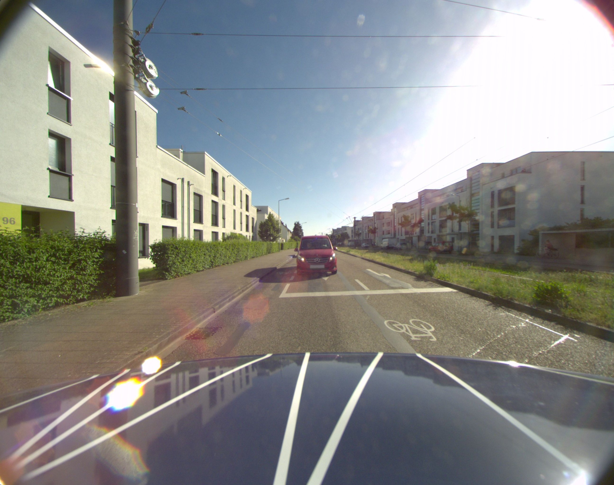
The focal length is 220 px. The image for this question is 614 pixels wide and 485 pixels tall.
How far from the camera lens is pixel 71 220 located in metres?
8.10

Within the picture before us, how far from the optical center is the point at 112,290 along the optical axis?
229 inches

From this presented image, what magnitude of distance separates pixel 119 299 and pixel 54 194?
17.8ft

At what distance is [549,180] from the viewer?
26225 millimetres

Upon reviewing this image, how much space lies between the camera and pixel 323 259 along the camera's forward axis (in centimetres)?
1010

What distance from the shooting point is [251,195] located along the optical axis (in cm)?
3182

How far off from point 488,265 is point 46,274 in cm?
2109

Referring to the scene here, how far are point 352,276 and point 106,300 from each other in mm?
8711

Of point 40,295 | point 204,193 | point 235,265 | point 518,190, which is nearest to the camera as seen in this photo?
point 40,295

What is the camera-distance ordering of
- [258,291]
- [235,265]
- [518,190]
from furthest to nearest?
[518,190]
[235,265]
[258,291]

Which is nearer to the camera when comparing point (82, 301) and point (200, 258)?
point (82, 301)

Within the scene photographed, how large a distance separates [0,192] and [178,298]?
235 inches

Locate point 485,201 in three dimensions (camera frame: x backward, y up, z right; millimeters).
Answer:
(-31544, 6406, 25887)

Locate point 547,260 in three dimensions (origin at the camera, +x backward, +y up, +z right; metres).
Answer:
(-18.71, -1.33, 20.73)

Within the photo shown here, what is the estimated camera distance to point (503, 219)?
29232 mm

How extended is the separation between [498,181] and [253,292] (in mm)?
36634

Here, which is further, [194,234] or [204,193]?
[204,193]

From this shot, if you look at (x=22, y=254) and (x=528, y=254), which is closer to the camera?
(x=22, y=254)

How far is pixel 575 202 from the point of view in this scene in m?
26.2

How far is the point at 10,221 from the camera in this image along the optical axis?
6.42 m

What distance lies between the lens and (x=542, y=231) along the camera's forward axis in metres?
21.2

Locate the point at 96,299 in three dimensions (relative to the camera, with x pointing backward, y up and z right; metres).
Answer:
(-5.49, -1.40, -5.41)

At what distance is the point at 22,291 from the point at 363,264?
14455 millimetres
